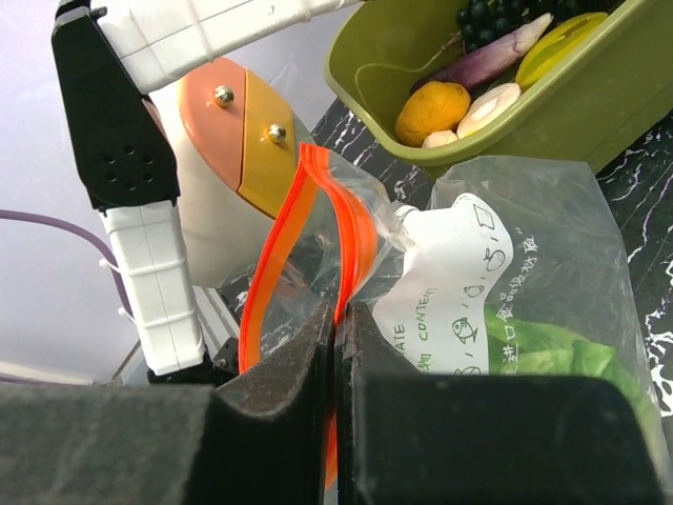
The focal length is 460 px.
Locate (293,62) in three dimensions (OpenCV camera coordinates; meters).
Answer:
(-0.067, -0.304, 0.736)

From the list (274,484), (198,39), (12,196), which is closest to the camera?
(274,484)

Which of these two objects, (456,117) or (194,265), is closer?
(456,117)

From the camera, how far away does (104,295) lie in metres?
0.769

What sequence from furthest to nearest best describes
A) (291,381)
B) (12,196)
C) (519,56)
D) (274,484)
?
(12,196) → (519,56) → (291,381) → (274,484)

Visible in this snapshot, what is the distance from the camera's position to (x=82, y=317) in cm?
76.9

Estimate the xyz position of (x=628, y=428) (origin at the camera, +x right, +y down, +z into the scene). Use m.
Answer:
(0.020, 0.012, 0.030)

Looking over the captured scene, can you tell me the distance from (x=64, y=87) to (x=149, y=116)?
1.94 inches

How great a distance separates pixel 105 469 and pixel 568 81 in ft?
1.100

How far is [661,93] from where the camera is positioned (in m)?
0.338

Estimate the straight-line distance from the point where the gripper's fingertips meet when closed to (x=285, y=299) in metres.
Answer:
0.065

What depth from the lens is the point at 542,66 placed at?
43.0 cm

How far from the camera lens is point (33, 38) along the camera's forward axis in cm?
57.6

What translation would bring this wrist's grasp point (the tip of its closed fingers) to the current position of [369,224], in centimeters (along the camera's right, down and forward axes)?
(1.0, -2.7, -0.8)

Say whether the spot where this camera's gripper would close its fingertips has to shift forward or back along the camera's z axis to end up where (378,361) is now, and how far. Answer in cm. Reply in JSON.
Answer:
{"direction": "back", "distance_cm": 5.7}

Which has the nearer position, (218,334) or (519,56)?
(519,56)

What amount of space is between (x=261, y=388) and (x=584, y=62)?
0.981 ft

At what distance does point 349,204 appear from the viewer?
0.141 metres

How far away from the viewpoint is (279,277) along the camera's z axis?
0.685ft

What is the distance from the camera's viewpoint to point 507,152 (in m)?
0.319

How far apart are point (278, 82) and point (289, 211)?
23.69 inches

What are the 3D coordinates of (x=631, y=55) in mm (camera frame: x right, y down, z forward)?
(200, -134, 296)

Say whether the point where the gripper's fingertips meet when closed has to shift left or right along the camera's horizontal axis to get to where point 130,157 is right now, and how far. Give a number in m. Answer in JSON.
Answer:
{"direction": "left", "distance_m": 0.142}

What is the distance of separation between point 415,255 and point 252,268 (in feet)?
1.552

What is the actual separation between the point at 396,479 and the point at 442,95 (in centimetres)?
48.9

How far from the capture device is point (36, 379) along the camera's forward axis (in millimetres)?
757
